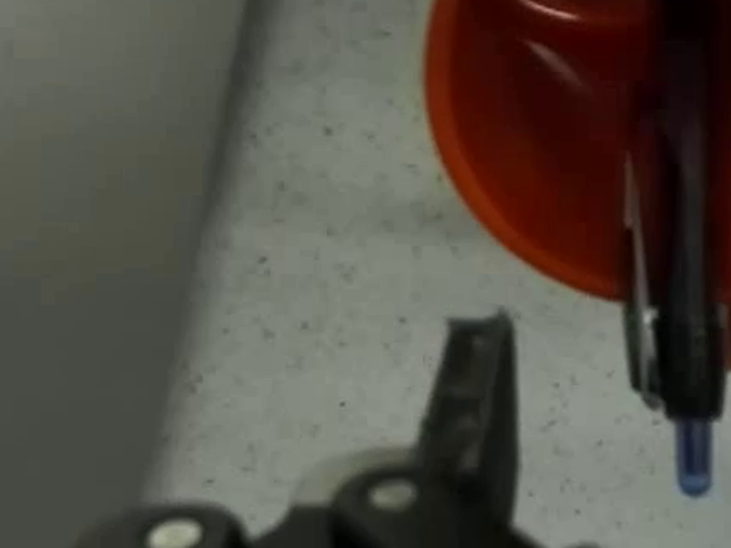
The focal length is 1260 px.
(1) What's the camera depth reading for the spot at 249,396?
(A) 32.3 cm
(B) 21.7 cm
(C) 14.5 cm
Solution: A
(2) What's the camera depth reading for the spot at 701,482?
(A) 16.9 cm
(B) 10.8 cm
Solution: A
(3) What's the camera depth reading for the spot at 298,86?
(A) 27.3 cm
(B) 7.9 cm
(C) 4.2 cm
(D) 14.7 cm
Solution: A
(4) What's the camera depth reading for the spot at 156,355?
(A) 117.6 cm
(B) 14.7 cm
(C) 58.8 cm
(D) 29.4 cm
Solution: D
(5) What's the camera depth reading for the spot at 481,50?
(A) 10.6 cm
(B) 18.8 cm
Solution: B
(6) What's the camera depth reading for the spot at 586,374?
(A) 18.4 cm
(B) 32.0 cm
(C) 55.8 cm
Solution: B
